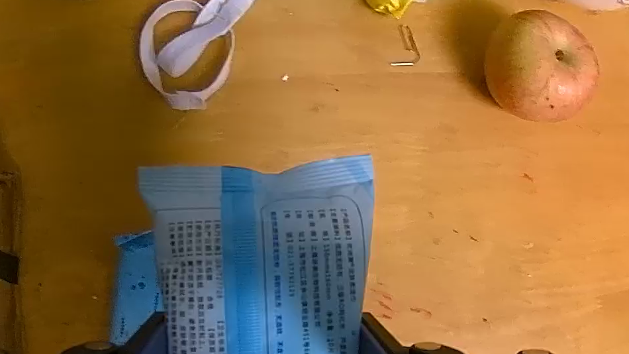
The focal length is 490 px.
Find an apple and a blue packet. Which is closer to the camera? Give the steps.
Apple: pixel (539, 67), depth ≈ 24.8 cm
Blue packet: pixel (260, 258), depth ≈ 13.2 cm
Comparison: 13.2 < 24.8
Closer: blue packet
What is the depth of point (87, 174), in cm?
30.3
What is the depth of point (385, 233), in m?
0.298
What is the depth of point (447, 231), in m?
0.299
